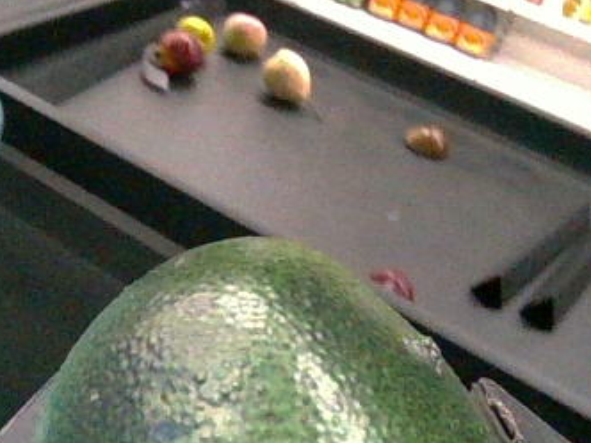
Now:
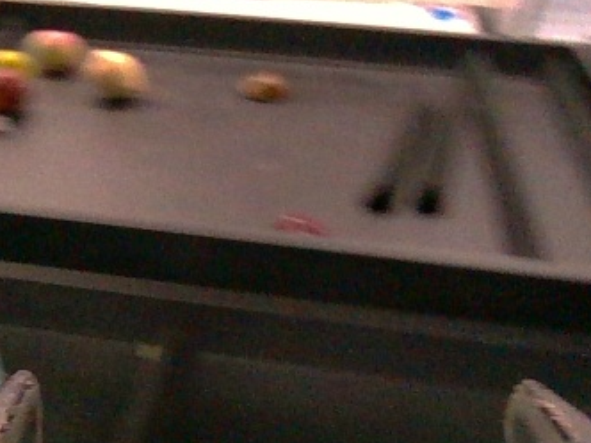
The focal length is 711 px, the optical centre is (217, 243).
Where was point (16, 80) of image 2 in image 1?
[191, 47]
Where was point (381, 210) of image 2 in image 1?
[487, 305]
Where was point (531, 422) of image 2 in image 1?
on the gripper
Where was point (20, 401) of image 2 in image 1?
on the gripper
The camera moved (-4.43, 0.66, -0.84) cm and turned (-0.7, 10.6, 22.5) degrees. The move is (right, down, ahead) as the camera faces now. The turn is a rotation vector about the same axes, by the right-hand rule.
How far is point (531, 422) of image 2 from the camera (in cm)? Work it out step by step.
Match in image 1: it moves with the camera, so can't triangulate
Depth by eye ≈ 9.4 cm
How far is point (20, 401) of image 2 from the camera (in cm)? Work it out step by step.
Match in image 1: it moves with the camera, so can't triangulate
Depth by eye ≈ 9.2 cm
